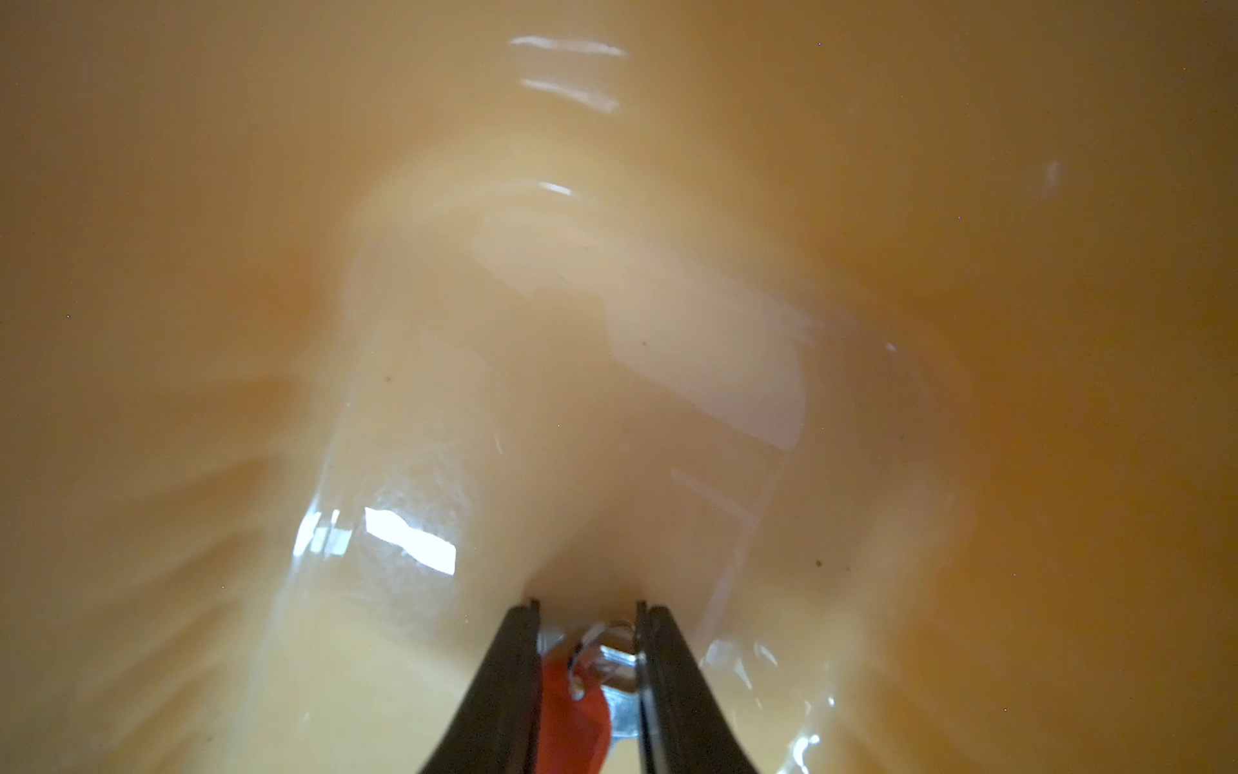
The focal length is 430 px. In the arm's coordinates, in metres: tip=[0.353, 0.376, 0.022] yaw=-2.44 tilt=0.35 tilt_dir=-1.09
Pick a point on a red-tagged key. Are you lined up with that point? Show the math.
Red-tagged key: pixel (576, 710)
Spot straight below the gripper: (599, 615)
Gap right in the picture ≈ -0.005 m
Gap up in the picture ≈ -0.015 m
Picture right, in the arm's axes = (cos(yaw), sin(yaw)) = (cos(-2.44), sin(-2.44)) = (-0.764, -0.645)
Picture up, in the arm's axes = (-sin(yaw), cos(yaw)) = (0.645, -0.764)
Move = gap right × picture right + gap up × picture up = -0.005 × (-0.764, -0.645) + (-0.015) × (0.645, -0.764) = (-0.006, 0.015) m
Target = tip + move = (0.353, 0.376) + (-0.006, 0.015) = (0.347, 0.391) m
Distance to move = √((-0.006)² + 0.015²) = 0.016 m
Lined up (within 0.02 m)? 0.016 < 0.02, so yes
